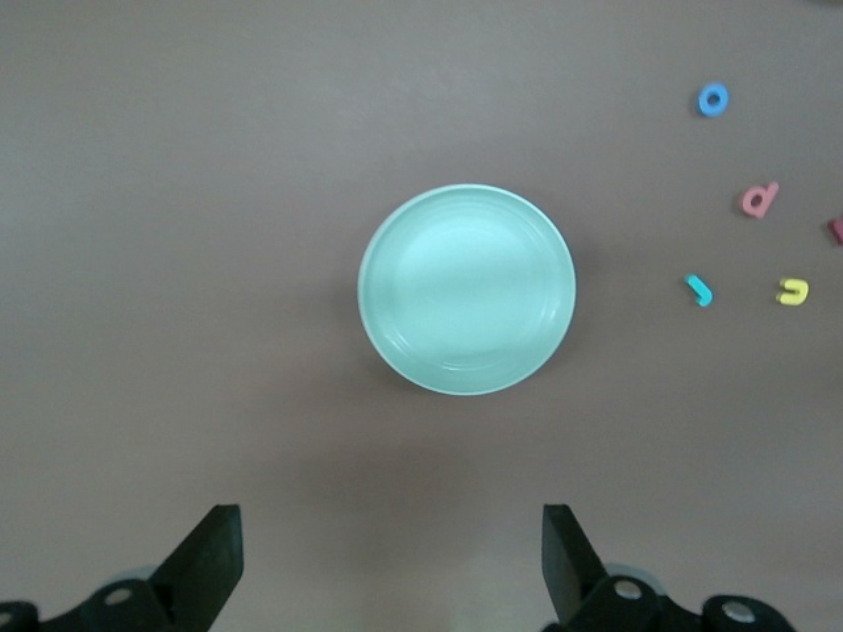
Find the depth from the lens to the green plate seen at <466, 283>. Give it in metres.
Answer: Depth: 0.486 m.
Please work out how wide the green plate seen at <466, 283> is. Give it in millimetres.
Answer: My estimate is 197 mm.
